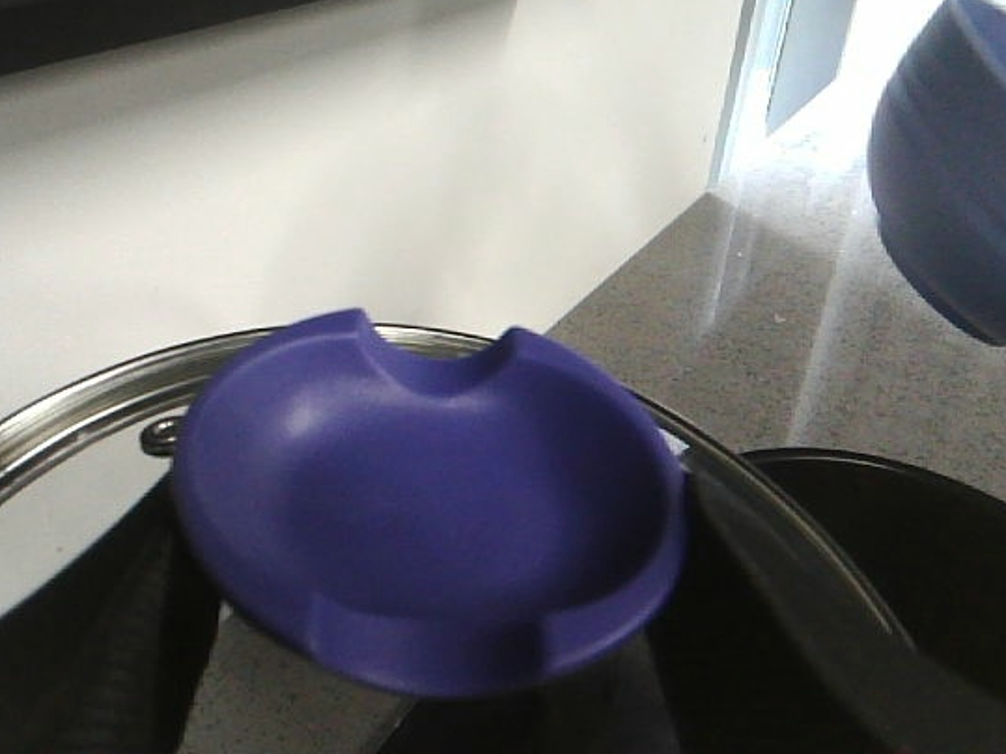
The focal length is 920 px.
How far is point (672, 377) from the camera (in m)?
0.64
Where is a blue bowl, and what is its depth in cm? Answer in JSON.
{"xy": [448, 529], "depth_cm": 10.9}
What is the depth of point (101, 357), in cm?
33.3
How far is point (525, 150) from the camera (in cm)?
55.9
